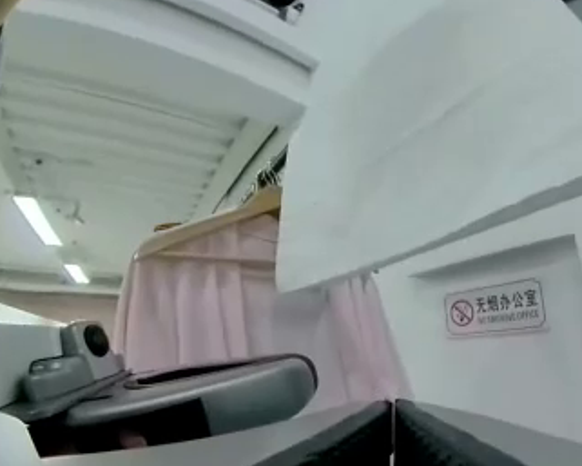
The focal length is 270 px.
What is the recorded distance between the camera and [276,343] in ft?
1.439

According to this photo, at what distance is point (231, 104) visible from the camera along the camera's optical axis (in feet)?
4.927

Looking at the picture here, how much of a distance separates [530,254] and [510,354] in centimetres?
22.9

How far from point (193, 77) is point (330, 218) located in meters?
1.349

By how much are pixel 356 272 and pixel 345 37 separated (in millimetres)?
1459

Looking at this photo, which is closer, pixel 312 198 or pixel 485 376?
pixel 312 198

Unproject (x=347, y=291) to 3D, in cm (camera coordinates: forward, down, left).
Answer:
(53.4, 11.5, -10.8)

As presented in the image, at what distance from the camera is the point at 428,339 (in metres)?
0.616

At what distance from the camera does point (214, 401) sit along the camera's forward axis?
0.322 feet

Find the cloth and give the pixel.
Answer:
(457, 106)

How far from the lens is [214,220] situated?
47.1 cm

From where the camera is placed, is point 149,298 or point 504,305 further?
point 504,305

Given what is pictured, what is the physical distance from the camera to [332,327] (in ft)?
1.649

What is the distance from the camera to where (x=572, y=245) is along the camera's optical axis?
0.337m

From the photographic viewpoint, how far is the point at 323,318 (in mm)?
506

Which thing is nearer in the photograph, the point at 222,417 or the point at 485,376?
the point at 222,417

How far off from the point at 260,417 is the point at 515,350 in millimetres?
595

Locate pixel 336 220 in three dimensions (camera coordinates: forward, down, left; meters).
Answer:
(0.332, -0.016, -0.053)
